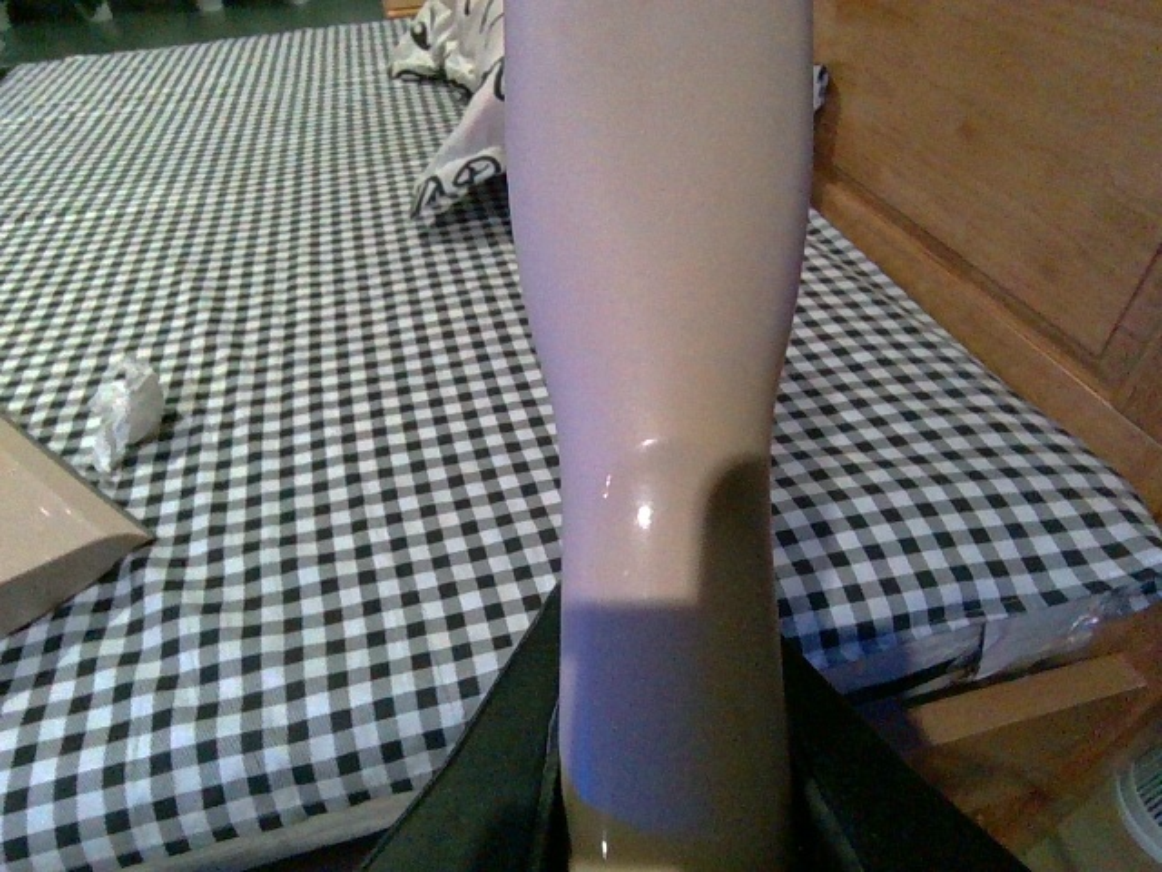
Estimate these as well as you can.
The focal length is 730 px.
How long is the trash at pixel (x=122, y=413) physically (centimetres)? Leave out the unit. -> 8.0
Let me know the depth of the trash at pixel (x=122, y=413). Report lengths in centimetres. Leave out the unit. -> 48.9
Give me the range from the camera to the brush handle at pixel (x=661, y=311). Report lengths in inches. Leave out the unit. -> 3.2
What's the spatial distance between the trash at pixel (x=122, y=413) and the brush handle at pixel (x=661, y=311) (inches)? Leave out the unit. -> 20.5
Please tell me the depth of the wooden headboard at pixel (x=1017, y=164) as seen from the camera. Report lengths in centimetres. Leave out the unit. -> 51.8
